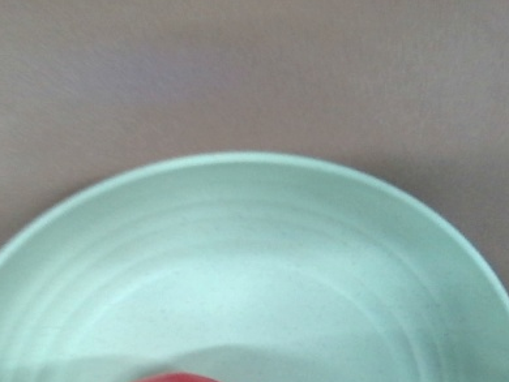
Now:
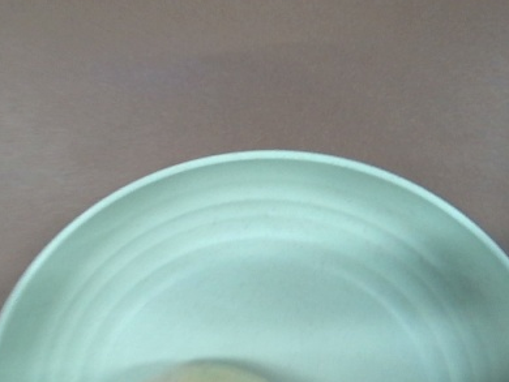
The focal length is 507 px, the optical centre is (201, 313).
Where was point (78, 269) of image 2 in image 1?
[29, 277]
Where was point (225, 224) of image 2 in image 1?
[194, 225]
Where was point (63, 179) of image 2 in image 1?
[4, 168]
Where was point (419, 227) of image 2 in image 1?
[401, 230]
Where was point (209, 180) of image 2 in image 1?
[178, 178]
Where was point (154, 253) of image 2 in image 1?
[115, 256]
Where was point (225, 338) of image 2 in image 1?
[194, 345]
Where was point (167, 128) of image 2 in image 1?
[127, 111]
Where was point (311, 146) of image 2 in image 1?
[288, 136]
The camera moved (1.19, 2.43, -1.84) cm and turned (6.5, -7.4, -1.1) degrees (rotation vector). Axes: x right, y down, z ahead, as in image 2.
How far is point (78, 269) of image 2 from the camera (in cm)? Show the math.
In image 1: (29, 277)
Lens distortion: small
With the camera's turn undone = (29, 277) rotated by (-6.5, 7.4, 1.1) degrees = (100, 332)
Parallax in y = 332 - 269 = 63 px
Pixels from centre = 332 - 313 = 19 px
Depth = (focal length · move down - pixels from centre · move ahead) / parallax = (507 · 2.43 - 19 · (-1.84)) / 63 = (1232.01 - (-34.96)) / 63 = 1266.97 / 63 = 20.1 cm
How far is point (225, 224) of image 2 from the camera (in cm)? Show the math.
In image 1: (194, 225)
Lens distortion: small
With the camera's turn undone = (194, 225) rotated by (-6.5, 7.4, 1.1) degrees = (261, 284)
Parallax in y = 284 - 224 = 60 px
Pixels from centre = 284 - 313 = -29 px
Depth = (focal length · move down - pixels from centre · move ahead) / parallax = (507 · 2.43 - (-29) · (-1.84)) / 60 = (1232.01 - 53.36) / 60 = 1178.65 / 60 = 19.6 cm
